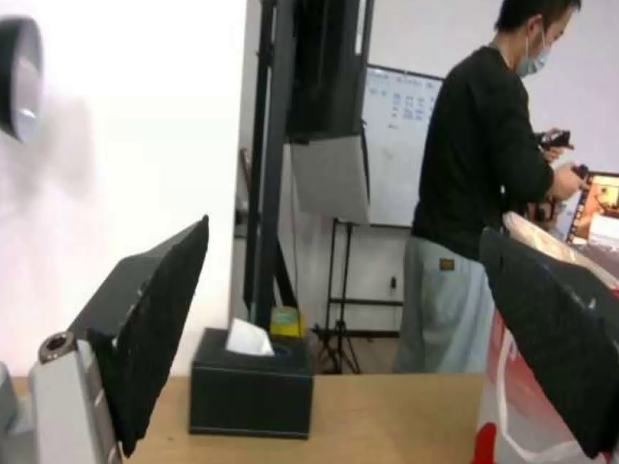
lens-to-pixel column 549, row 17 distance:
1.2 m
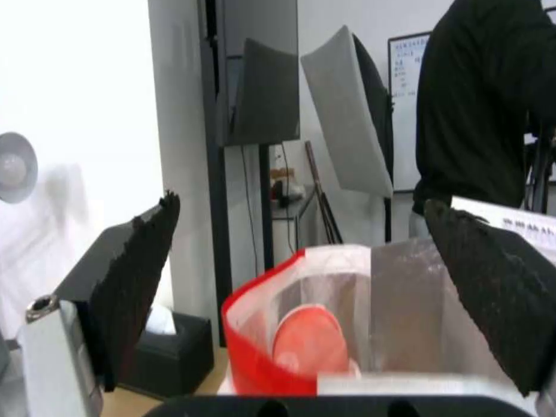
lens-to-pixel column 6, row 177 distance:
0.7 m
